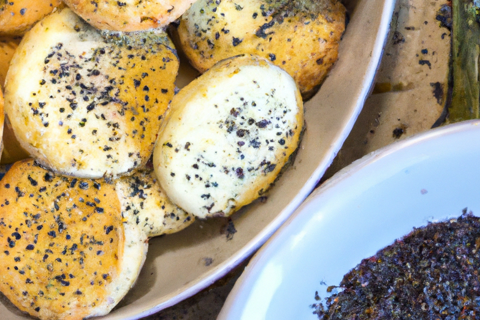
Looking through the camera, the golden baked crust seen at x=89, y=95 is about 0.237 meters away.
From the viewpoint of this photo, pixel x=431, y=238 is 0.237 meters away.
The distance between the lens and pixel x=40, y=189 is 0.245 meters.
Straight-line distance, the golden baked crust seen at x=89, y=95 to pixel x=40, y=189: 0.033 meters.
